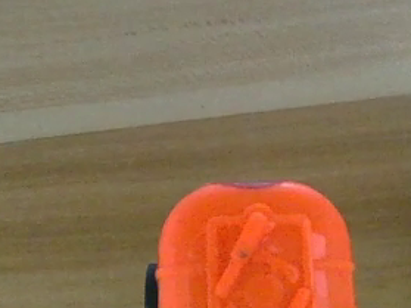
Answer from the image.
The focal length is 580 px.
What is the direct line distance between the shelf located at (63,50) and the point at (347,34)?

8.2 centimetres

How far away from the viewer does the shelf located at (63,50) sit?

17.1 centimetres

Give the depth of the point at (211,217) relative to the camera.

7.4 centimetres

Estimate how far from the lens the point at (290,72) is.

15.9 centimetres

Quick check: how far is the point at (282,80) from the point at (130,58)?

4.4 centimetres

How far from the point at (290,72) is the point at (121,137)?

4.9 centimetres

